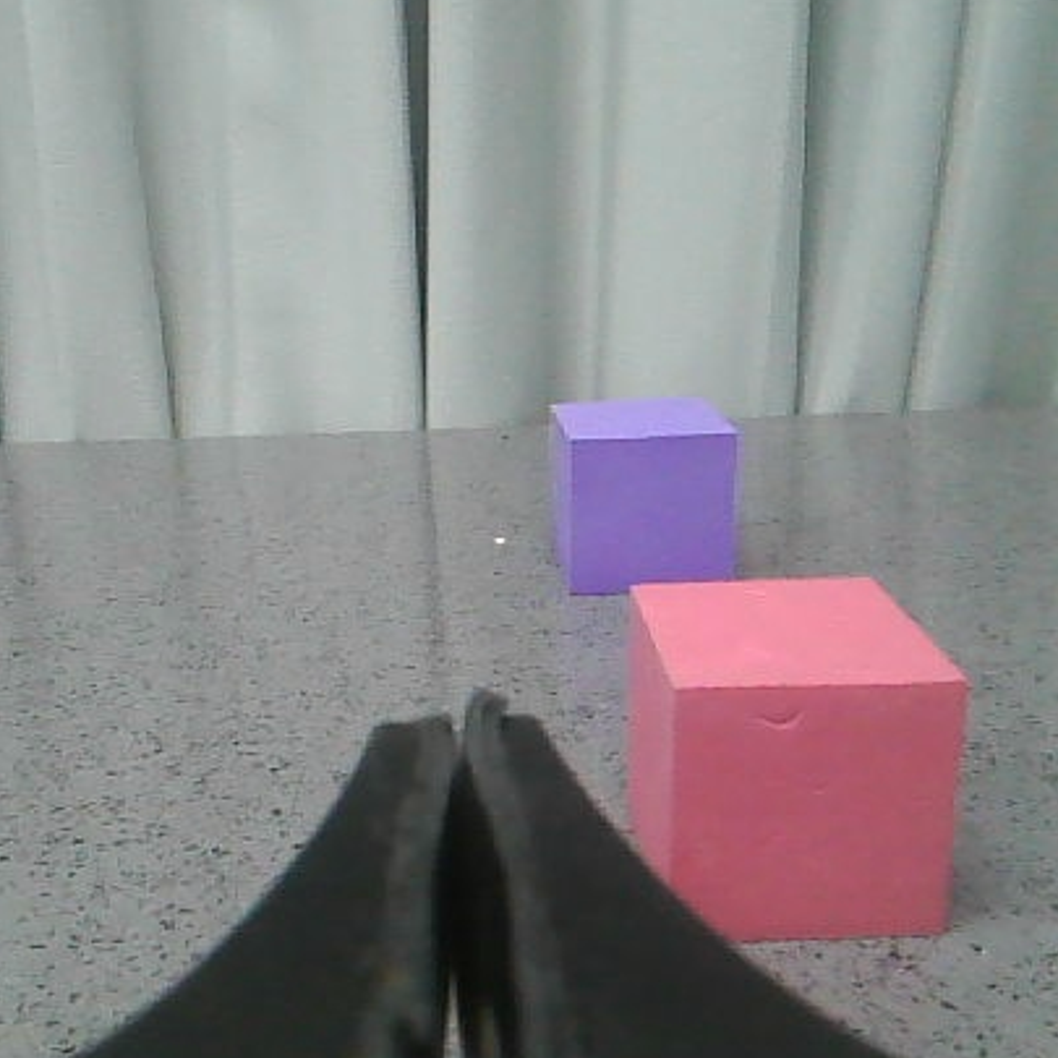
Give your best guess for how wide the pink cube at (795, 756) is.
Roughly 77 millimeters
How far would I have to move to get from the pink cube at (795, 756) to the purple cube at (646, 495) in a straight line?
Roughly 207 millimeters
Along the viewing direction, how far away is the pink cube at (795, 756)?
Roughly 262 millimeters
